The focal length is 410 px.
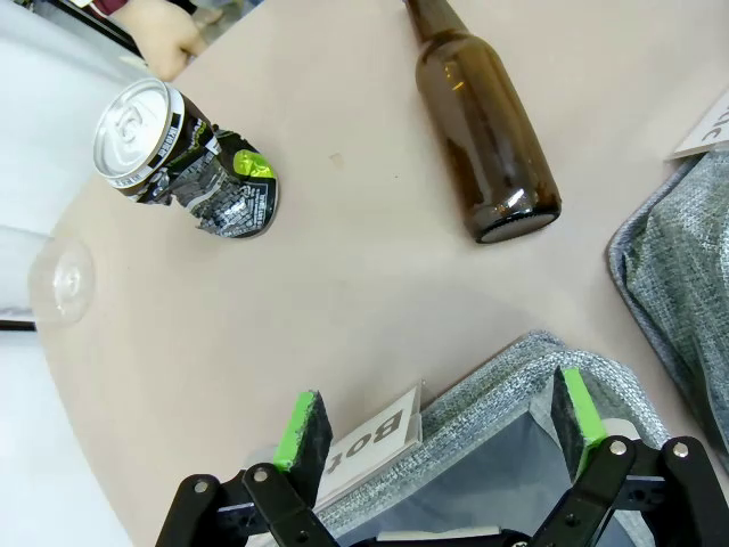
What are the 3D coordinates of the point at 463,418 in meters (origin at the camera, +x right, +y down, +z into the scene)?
(0.043, 0.060, 0.169)

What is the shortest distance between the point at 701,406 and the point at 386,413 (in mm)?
199

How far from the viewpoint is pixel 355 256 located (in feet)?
0.882

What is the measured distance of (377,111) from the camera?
27.5 centimetres

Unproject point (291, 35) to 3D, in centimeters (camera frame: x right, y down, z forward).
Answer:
(-6.2, -20.7, 30.5)

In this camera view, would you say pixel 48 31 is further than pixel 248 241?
Yes

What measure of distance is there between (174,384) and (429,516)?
21.8 centimetres

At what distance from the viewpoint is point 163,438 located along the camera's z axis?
11.96 inches

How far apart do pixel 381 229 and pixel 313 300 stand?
0.065m

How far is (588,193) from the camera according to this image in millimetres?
229

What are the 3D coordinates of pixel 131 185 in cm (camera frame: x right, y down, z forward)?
(-11.5, -4.7, 17.9)

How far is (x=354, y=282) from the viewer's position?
0.878ft

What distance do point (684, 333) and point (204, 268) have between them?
32.2cm

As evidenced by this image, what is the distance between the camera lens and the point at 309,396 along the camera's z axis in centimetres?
12.9

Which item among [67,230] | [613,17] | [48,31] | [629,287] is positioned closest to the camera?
[629,287]

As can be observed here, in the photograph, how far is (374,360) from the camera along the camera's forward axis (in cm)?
25.9

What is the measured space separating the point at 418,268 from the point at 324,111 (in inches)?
5.38

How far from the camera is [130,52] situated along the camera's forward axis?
1079mm

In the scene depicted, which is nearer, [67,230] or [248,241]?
[248,241]

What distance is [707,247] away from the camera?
124mm

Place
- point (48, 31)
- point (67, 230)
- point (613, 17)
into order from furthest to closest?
point (48, 31)
point (67, 230)
point (613, 17)

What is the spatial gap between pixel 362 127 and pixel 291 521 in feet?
0.838

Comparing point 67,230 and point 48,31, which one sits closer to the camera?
point 67,230
